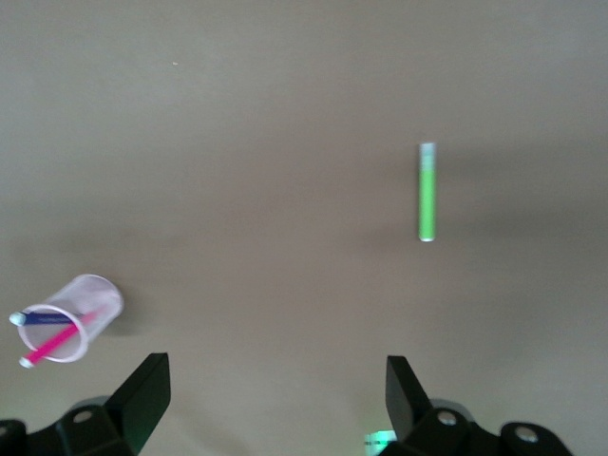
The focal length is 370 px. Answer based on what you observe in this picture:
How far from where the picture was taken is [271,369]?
602mm

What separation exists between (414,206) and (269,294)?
246 mm

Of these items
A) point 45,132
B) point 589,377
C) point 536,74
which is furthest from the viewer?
point 589,377

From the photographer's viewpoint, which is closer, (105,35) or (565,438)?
(105,35)

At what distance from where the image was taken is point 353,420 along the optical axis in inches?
24.81

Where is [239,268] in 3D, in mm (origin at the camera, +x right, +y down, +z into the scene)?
(-98, 57, 543)

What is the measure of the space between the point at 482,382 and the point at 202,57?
63.0 cm

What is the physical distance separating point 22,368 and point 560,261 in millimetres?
885

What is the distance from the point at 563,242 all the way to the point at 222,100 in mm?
495

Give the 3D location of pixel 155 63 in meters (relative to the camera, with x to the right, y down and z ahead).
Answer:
(-0.188, -0.207, 0.454)

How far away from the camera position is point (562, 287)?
0.522 m

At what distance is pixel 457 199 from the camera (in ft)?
1.603

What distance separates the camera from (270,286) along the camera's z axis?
55.0cm

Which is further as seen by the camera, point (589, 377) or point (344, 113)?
point (589, 377)

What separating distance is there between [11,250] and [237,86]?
434 mm

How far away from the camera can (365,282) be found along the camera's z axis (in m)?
0.539

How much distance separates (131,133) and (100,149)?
52 millimetres

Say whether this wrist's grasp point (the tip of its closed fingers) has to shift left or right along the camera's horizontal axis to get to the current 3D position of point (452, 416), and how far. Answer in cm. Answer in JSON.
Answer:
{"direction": "right", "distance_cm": 5.2}

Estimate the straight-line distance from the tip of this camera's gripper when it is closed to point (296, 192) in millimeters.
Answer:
352

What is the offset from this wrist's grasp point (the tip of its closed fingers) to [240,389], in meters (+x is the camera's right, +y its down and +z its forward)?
(-0.101, 0.213, 0.458)

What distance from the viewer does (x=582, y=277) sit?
0.515 meters

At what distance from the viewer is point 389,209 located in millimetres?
499

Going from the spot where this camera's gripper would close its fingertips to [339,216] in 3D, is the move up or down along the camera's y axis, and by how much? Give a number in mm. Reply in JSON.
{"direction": "up", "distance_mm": 78}

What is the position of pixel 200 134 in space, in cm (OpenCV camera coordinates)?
(-13.8, -12.4, 48.0)

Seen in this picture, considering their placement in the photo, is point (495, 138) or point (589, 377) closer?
point (495, 138)

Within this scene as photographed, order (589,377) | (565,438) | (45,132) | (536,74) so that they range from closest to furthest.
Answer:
(536,74), (45,132), (589,377), (565,438)

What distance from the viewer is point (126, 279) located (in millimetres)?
561
